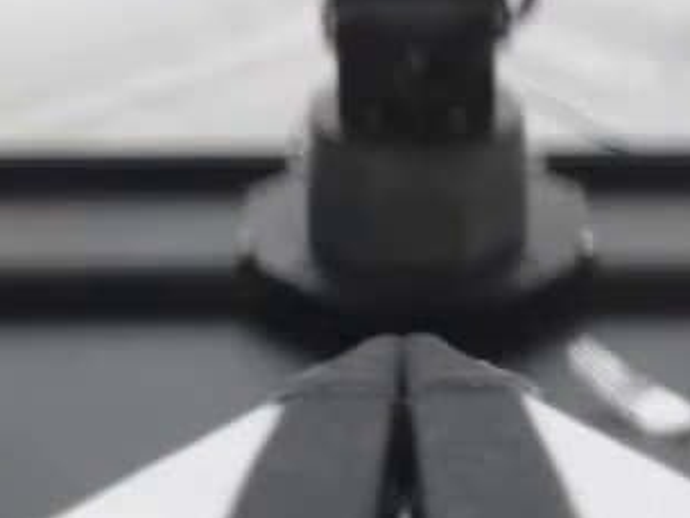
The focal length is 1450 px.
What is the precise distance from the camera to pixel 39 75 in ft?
3.439

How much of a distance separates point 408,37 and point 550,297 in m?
0.168

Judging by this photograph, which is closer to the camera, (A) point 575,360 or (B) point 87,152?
(A) point 575,360

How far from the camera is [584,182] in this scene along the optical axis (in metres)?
0.913

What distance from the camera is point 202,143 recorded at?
102.5 cm

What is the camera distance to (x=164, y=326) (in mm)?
765

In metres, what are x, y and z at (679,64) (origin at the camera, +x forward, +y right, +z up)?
(1.076, 0.250, 0.146)

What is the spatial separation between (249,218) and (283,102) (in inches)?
10.94

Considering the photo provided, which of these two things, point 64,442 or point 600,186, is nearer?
point 64,442

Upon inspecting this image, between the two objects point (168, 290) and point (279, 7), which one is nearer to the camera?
point (168, 290)

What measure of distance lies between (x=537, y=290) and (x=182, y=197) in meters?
0.265

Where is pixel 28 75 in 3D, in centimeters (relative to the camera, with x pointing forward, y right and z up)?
(104.8, -22.5, 13.1)

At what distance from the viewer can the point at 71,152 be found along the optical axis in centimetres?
93.3

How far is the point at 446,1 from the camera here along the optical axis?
65.6 cm

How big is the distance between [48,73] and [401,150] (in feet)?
1.403

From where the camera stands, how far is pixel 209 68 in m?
1.061

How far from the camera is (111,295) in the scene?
79.2 cm

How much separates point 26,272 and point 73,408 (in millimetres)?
121

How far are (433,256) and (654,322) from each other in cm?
12.6

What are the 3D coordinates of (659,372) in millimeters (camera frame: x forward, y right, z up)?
(709, 156, -56)

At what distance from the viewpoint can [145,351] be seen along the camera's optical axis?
2.436ft
